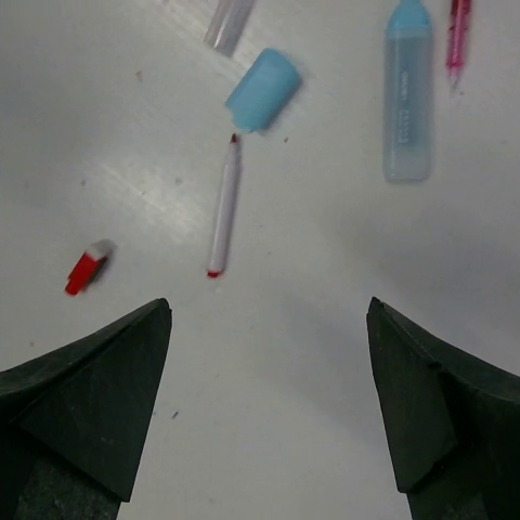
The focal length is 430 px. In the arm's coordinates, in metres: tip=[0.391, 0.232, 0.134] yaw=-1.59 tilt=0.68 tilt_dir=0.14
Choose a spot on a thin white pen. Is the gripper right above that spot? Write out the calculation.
Thin white pen: at (223, 222)
Spot straight below the gripper: (298, 249)
Error right in the picture ≈ -0.045 m
Error up in the picture ≈ 0.017 m
Picture right, in the arm's axes = (cos(yaw), sin(yaw)) = (cos(-1.59), sin(-1.59)) = (-0.019, -1.000)
Picture up, in the arm's axes = (-sin(yaw), cos(yaw)) = (1.000, -0.019)
Move = error right · picture right + error up · picture up = -0.045 · (-0.019, -1.000) + 0.017 · (1.000, -0.019) = (0.018, 0.045) m
Target = tip + move = (0.391, 0.232) + (0.018, 0.045) = (0.409, 0.277) m
Distance to move = √(0.018² + 0.045²) = 0.048 m
Lined up (within 0.02 m)? 0.048 ≥ 0.02, so no
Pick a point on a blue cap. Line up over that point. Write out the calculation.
Blue cap: at (269, 83)
Spot straight below the gripper: (298, 249)
Error right in the picture ≈ -0.014 m
Error up in the picture ≈ 0.093 m
Picture right, in the arm's axes = (cos(yaw), sin(yaw)) = (cos(-1.59), sin(-1.59)) = (-0.019, -1.000)
Picture up, in the arm's axes = (-sin(yaw), cos(yaw)) = (1.000, -0.019)
Move = error right · picture right + error up · picture up = -0.014 · (-0.019, -1.000) + 0.093 · (1.000, -0.019) = (0.093, 0.012) m
Target = tip + move = (0.391, 0.232) + (0.093, 0.012) = (0.484, 0.244) m
Distance to move = √(0.093² + 0.012²) = 0.094 m
Lined up already (within 0.02 m)? 0.094 ≥ 0.02, so no
